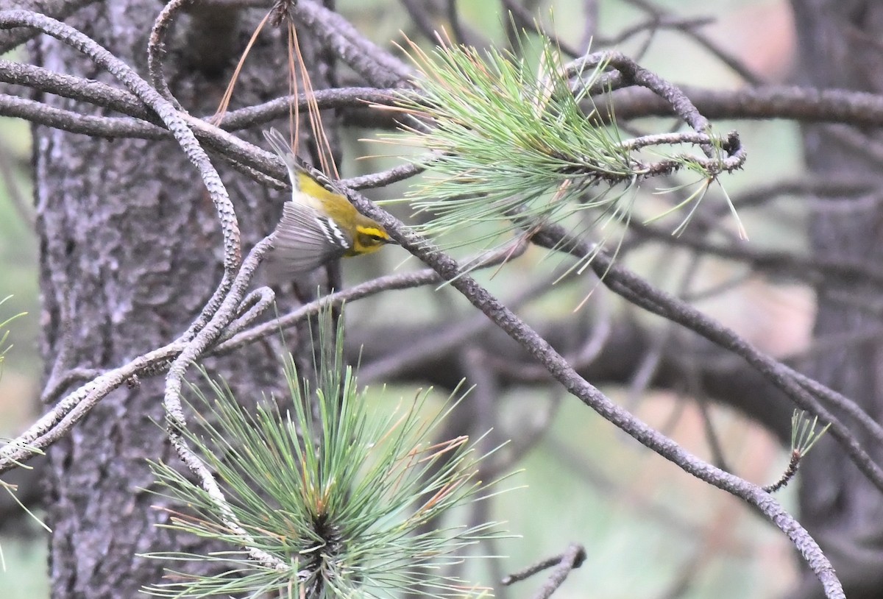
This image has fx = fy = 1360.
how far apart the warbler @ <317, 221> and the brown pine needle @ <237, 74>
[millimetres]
roughly 119 mm
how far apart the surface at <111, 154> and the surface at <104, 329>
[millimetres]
roughly 137 mm
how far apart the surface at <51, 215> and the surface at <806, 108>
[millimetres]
roughly 623 mm
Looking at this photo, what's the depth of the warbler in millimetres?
I'd say 971 mm.
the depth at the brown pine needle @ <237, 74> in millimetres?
Roughly 925 mm from the viewpoint.
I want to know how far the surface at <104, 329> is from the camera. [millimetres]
Depth: 1054 mm.
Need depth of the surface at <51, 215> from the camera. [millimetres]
It's 1080 mm away.
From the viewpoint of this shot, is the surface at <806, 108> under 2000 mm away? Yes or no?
yes
